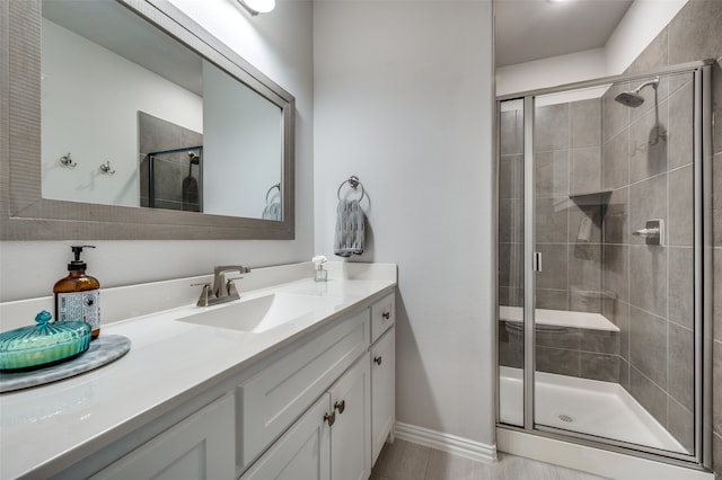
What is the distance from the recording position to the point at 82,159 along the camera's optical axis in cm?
77

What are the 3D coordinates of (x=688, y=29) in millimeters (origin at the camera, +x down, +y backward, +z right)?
(-949, -1306, 1478)

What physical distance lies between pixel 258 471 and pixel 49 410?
393 millimetres

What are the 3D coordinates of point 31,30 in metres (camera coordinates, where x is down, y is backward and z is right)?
(-0.49, -0.68, -0.78)

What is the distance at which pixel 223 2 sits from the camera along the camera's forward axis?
1.16m

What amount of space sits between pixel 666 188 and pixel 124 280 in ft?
7.43

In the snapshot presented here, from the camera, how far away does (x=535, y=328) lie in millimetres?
1556

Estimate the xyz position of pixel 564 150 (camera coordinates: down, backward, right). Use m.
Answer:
(-0.52, -1.67, 1.18)

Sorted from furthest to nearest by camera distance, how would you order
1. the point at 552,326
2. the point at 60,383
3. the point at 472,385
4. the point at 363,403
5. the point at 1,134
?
the point at 552,326 → the point at 472,385 → the point at 363,403 → the point at 1,134 → the point at 60,383

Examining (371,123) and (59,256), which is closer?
(59,256)

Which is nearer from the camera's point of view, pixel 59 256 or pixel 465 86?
pixel 59 256

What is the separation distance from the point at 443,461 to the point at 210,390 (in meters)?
1.38

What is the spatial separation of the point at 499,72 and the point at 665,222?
1853mm

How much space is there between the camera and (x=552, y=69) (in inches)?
94.5

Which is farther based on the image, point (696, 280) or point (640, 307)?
point (640, 307)

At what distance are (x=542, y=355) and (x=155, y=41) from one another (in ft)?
7.23

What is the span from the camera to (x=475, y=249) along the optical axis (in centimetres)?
142

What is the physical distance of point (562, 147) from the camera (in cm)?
167

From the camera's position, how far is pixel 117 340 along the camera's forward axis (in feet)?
2.10

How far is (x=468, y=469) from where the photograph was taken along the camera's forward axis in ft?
4.46

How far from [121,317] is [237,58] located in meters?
1.07

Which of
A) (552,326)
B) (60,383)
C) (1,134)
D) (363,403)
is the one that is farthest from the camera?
(552,326)

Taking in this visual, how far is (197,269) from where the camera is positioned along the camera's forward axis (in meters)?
1.06
